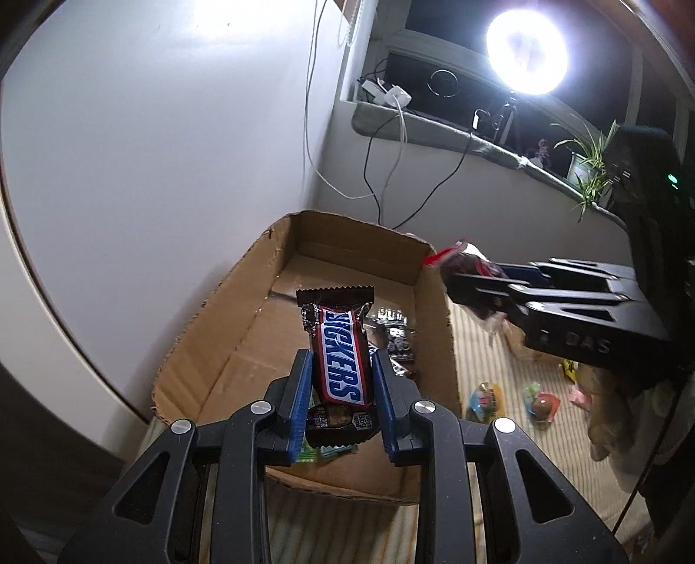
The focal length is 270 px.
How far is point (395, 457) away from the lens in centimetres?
6.7

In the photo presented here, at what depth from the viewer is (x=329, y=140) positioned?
55.9 cm

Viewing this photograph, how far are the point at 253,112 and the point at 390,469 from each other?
333 millimetres

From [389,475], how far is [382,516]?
0.106 feet

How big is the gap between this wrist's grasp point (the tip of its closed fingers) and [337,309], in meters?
0.025

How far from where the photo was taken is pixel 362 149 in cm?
55.4

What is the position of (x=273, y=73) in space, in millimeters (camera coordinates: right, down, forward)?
(-74, -233, 214)

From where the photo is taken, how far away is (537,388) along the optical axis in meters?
0.218

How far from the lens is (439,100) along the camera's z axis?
1.117 m

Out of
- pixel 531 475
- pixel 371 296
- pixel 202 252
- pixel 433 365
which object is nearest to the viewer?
pixel 531 475

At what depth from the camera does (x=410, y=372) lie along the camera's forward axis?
0.714 feet

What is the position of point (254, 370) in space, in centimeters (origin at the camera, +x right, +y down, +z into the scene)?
(-6.9, 6.5, 19.7)

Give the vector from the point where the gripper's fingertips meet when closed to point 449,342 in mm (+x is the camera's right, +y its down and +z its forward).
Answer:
(78, 5, 51)

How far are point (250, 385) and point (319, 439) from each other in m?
0.101

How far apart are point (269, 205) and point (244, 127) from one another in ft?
0.480

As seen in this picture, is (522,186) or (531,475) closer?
(531,475)

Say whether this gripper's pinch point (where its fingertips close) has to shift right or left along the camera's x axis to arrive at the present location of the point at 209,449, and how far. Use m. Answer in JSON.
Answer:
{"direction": "left", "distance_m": 0.040}

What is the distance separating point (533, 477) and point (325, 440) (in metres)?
0.086

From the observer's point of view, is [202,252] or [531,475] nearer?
[531,475]

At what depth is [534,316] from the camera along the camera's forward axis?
8.6 centimetres

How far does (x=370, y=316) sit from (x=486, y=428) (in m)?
0.197

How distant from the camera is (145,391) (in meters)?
0.156

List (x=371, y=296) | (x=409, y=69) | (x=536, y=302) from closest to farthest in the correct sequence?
(x=536, y=302) → (x=371, y=296) → (x=409, y=69)

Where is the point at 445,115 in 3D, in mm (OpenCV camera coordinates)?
(565, -941, 1156)

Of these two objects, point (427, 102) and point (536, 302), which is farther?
point (427, 102)

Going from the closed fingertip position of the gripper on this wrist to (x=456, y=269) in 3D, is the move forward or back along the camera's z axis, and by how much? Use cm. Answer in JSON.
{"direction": "forward", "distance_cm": 2.6}

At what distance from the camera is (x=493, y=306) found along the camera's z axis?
0.420 ft
